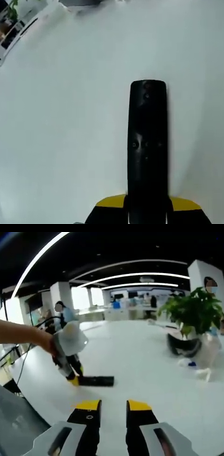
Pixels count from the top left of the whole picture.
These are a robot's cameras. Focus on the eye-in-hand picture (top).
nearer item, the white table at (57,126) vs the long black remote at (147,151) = The long black remote
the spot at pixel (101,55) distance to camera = 18.4 cm
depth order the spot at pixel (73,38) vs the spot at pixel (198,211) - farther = The spot at pixel (73,38)
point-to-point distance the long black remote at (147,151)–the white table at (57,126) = 12.8 cm
